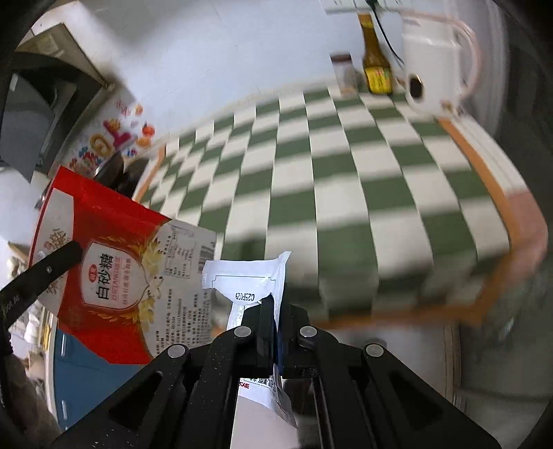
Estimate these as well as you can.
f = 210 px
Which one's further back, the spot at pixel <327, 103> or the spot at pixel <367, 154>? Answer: the spot at pixel <327, 103>
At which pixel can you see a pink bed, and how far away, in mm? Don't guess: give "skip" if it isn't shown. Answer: skip
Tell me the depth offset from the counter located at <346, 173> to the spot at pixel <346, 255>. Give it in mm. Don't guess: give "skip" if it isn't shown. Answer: -71 mm
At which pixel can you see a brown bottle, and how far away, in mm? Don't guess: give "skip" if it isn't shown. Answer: <375, 66>, 373 mm
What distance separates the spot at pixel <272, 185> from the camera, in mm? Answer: 377 mm
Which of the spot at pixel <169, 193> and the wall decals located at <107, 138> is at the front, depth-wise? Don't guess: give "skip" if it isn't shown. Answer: the spot at pixel <169, 193>
